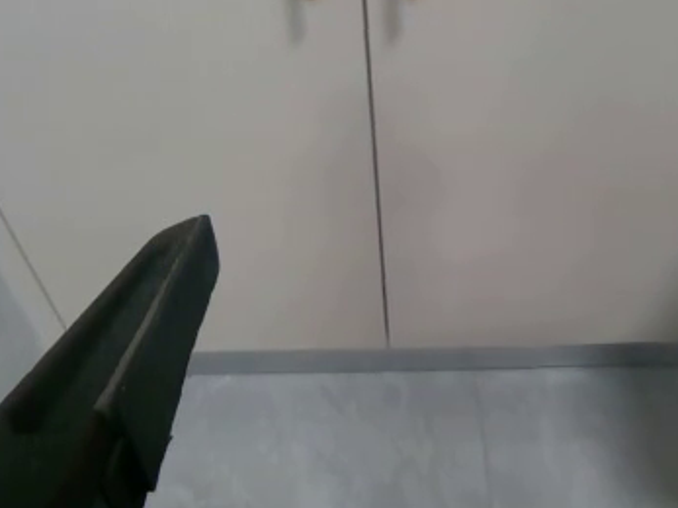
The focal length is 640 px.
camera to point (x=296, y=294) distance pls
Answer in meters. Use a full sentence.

The distance from the camera to point (x=296, y=294) is 0.777m.

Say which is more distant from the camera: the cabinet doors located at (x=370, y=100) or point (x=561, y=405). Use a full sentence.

Comparing how far the cabinet doors located at (x=370, y=100) and point (x=561, y=405) are from the camera, the farther is point (x=561, y=405).

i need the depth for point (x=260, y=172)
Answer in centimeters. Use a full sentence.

Relative to the camera, point (x=260, y=172) sits at a depth of 65.8cm.

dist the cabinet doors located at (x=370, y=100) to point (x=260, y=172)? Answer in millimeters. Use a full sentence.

The cabinet doors located at (x=370, y=100) and point (x=260, y=172) sit about 139mm from each other.

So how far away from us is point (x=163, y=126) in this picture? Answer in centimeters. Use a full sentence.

The camera is separated from point (x=163, y=126) by 62.7cm.

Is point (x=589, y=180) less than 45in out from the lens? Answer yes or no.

yes

